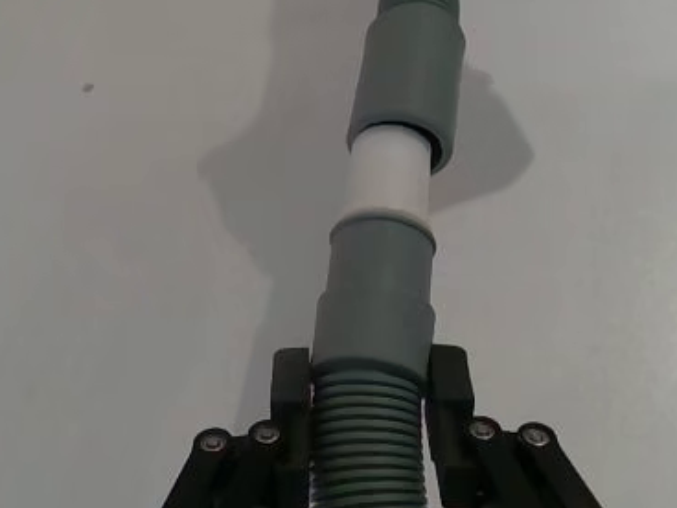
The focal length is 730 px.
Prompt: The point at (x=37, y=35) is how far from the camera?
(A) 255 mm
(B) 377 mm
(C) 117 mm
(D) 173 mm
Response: B

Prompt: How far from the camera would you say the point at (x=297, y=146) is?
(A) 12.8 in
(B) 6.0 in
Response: A

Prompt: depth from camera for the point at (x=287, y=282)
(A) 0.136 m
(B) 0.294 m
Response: B

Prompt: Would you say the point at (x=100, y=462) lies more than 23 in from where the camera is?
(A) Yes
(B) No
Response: B

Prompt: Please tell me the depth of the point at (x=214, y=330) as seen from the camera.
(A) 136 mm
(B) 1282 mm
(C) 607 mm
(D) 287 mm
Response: D

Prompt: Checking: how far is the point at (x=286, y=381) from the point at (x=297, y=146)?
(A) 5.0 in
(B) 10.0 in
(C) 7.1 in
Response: C

